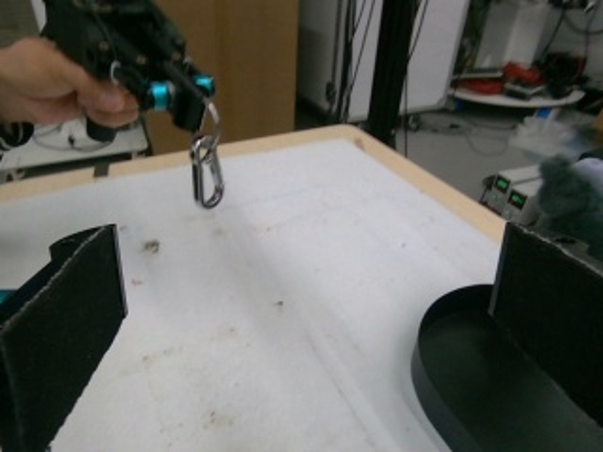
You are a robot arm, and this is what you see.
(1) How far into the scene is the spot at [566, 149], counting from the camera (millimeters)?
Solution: 2328 millimeters or so.
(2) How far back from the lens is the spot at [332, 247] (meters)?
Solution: About 0.43 meters from the camera.
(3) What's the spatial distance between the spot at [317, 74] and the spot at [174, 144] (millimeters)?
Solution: Approximately 902 millimeters.
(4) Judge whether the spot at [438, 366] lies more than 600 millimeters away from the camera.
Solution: No.
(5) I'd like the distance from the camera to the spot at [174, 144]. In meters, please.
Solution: Looks like 1.99 meters.
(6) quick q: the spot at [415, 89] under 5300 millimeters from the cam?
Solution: Yes.
